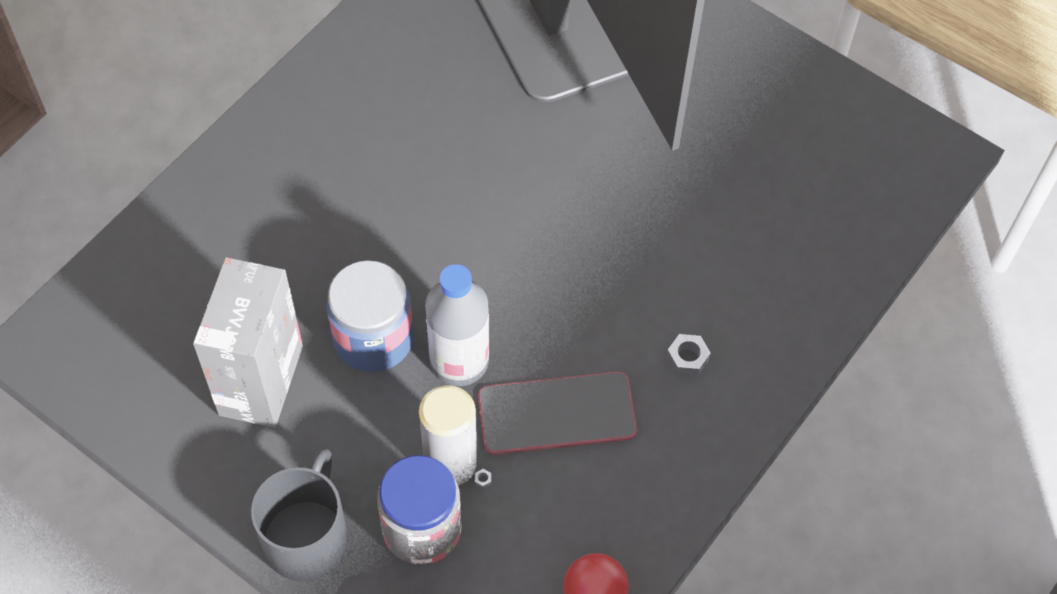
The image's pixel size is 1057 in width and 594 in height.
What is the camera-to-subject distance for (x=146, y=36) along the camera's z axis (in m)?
2.990

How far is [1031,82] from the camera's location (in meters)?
2.406

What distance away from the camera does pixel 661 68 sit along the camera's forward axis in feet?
5.458

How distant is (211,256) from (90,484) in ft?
3.047

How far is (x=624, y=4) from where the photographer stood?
1.703 metres

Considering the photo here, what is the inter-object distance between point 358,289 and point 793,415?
46.6 cm

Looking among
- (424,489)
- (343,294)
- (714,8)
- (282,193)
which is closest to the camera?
(424,489)

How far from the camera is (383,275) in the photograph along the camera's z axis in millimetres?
1656

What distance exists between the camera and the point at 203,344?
1.541 m

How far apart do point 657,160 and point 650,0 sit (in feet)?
0.863

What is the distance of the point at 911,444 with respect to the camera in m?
2.627

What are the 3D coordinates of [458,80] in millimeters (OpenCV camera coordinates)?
(-81, -251, 1895)

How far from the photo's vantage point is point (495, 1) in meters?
1.939

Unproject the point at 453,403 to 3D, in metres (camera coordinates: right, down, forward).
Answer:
(-0.071, 0.100, 1.551)

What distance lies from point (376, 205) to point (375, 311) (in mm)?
211

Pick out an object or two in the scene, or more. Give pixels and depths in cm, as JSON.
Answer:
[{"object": "nut", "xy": [692, 346], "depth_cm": 172.2}, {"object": "mug", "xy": [301, 520], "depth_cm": 162.9}]

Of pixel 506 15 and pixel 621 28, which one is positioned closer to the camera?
pixel 621 28

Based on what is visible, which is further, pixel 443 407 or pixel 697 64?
pixel 697 64
